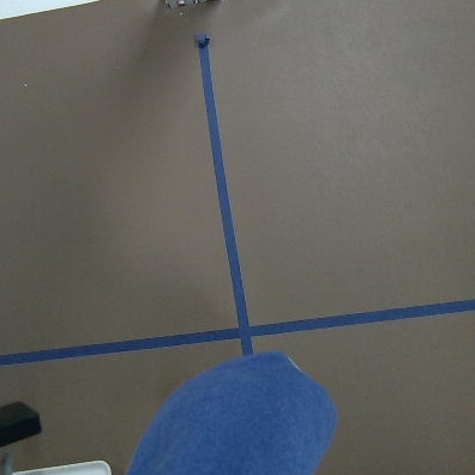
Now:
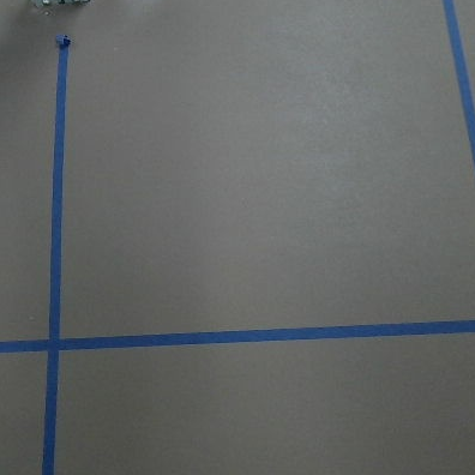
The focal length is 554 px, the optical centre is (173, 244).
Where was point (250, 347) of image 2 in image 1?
[434, 319]
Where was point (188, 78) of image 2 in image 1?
[333, 68]
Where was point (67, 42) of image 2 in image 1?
[207, 41]
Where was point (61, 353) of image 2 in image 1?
[254, 339]
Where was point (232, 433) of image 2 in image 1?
[429, 399]
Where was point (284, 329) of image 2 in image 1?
[465, 300]
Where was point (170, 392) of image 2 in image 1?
[365, 367]
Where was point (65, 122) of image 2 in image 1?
[218, 120]
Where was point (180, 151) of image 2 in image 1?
[337, 140]
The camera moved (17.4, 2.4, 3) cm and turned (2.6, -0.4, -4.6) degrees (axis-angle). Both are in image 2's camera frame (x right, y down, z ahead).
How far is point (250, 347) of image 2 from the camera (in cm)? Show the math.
In image 1: (434, 319)
Lens distortion: small
Corrected for the turn = (434, 319) rotated by (-2.6, 0.4, 4.6) degrees = (433, 366)
Parallax in x = 433 - 250 = 183 px
Pixels from centre = 433 - 173 = 260 px
Depth = (focal length · move right - pixels from centre · move ahead) / parallax = (554 · 17.4 - 260 · 3) / 183 = (9639.6 - 780) / 183 = 8859.6 / 183 = 48.4 cm
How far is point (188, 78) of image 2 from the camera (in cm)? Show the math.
In image 1: (333, 68)
Lens distortion: small
Corrected for the turn = (333, 68) rotated by (-2.6, 0.4, 4.6) degrees = (348, 108)
Parallax in x = 348 - 188 = 160 px
Pixels from centre = 348 - 173 = 175 px
Depth = (focal length · move right - pixels from centre · move ahead) / parallax = (554 · 17.4 - 175 · 3) / 160 = (9639.6 - 525) / 160 = 9114.6 / 160 = 57.0 cm
